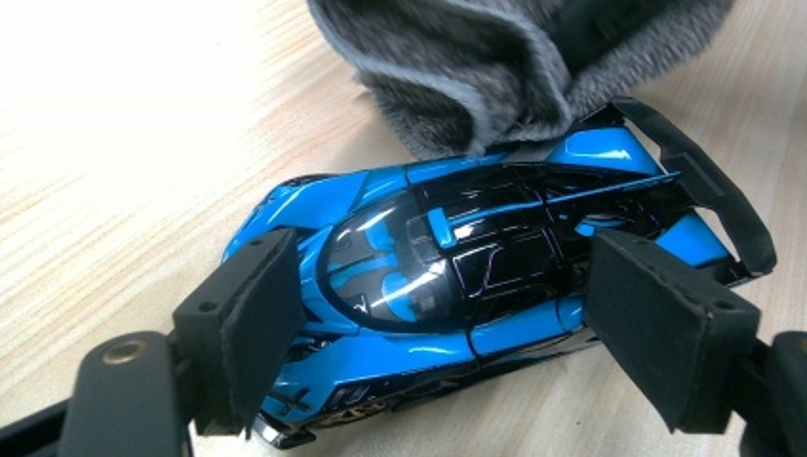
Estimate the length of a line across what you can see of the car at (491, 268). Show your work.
Real size ~ 6.3 cm
Edges: (454, 158), (525, 366)
Size in the image = sqrt((525 - 454)**2 + (366 - 158)**2) = 220 px
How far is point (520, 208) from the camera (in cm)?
10.6
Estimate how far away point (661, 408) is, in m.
0.069
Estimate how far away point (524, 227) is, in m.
0.104
